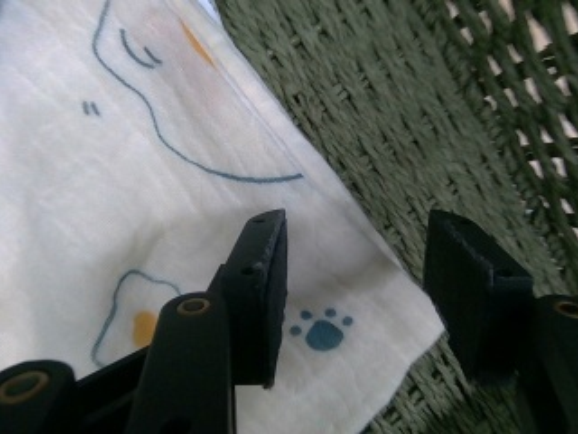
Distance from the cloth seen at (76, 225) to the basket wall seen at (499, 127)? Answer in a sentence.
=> The distance separating the basket wall seen at (499, 127) and the cloth seen at (76, 225) is roughly 0.145 m.
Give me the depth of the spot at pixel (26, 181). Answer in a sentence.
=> Looking through the camera, the spot at pixel (26, 181) is about 0.120 m away.
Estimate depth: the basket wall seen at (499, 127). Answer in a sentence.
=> In this image, the depth of the basket wall seen at (499, 127) is roughly 0.136 m.
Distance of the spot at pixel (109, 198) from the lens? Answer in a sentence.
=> The camera is separated from the spot at pixel (109, 198) by 0.122 m.
